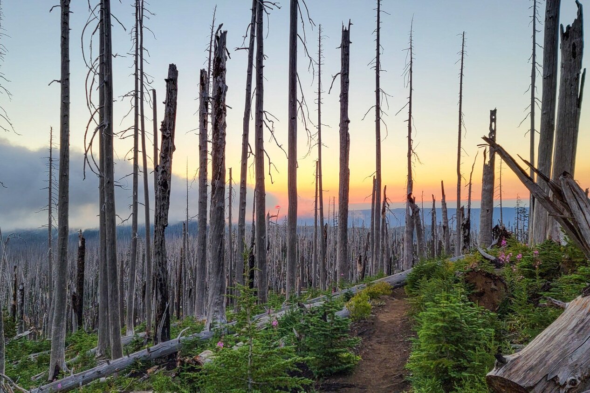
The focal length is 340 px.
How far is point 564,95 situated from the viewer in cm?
683

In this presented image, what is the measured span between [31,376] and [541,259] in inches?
507

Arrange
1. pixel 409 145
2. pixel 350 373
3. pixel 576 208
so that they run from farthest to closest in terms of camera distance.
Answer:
pixel 409 145
pixel 350 373
pixel 576 208

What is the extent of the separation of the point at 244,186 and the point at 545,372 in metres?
9.05

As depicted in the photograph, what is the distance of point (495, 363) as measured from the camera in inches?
106

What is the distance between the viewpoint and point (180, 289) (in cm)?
2002

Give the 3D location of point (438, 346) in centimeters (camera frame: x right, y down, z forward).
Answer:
(160, 167, 373)

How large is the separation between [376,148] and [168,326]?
10559 mm

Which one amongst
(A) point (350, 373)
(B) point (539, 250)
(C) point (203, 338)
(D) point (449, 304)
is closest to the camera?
(D) point (449, 304)

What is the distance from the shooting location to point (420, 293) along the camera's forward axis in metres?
7.38

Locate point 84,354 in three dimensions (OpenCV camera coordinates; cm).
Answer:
(-626, 470, 997)

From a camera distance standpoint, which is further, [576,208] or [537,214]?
[537,214]

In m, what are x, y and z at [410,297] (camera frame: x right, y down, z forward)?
(2.82, 2.47, 8.18)

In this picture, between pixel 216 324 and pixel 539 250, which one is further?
pixel 216 324

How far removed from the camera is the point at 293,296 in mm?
6359

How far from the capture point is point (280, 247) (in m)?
45.8

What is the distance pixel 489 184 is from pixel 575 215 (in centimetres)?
926

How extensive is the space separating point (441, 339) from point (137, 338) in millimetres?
10208

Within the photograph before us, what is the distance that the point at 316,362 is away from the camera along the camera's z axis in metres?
4.75

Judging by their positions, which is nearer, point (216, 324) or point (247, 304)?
point (247, 304)

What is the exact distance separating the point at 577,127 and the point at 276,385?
772cm

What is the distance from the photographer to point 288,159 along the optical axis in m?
9.84

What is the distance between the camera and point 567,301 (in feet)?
13.0
